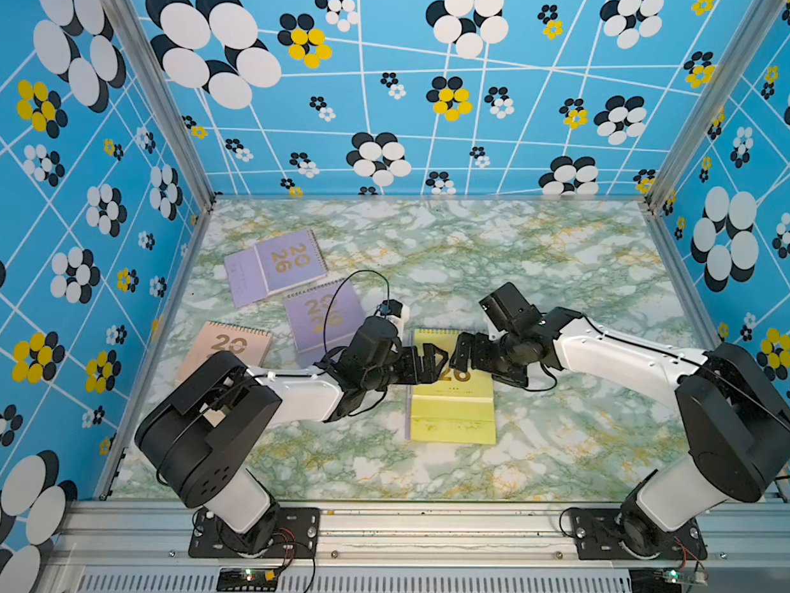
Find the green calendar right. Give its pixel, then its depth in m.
(459, 406), 0.871 m
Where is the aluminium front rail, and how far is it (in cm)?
(369, 551), 74.5 cm
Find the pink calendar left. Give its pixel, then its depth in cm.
(250, 345), 95.8 cm
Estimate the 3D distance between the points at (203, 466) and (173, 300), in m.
0.740
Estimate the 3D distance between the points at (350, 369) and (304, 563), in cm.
31.6
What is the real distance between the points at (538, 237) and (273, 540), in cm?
82.7
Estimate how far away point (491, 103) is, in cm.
105.8
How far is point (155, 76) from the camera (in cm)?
97.5
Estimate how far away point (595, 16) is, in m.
0.909
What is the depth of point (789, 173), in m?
0.843
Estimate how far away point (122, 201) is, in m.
0.911
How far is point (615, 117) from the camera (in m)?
1.090
